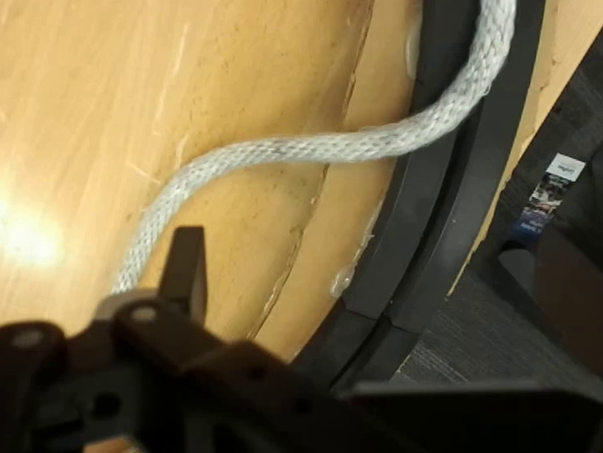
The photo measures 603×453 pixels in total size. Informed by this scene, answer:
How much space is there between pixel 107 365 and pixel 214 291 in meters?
0.378

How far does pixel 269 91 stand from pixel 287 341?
0.594 ft

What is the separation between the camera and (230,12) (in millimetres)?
388

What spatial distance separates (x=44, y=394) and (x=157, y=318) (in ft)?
0.078

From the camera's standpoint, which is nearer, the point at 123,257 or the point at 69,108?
the point at 69,108

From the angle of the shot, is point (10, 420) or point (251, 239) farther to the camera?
point (251, 239)

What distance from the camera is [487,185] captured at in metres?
0.386

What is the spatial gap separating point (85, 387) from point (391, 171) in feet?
1.016

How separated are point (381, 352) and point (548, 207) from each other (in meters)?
1.272

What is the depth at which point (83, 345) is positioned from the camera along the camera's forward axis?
10.9 cm

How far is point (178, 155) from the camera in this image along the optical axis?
42.6 centimetres

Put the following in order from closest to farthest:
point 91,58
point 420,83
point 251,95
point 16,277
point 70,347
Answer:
1. point 70,347
2. point 420,83
3. point 91,58
4. point 251,95
5. point 16,277

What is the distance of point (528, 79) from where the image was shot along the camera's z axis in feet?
1.176

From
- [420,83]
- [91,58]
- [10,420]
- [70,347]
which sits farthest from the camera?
[91,58]

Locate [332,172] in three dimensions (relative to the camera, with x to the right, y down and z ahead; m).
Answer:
(0.020, -0.035, 0.392)

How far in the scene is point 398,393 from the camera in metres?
0.093

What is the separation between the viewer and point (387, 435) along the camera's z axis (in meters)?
0.075

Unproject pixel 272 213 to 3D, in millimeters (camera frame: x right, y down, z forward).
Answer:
(-22, -10, 459)

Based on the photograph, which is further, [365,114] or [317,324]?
[317,324]

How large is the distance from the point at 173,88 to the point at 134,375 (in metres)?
0.324

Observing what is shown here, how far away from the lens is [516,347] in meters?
1.717

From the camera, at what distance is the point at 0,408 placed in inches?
3.40

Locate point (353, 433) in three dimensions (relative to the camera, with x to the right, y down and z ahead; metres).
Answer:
(0.006, 0.026, 0.075)
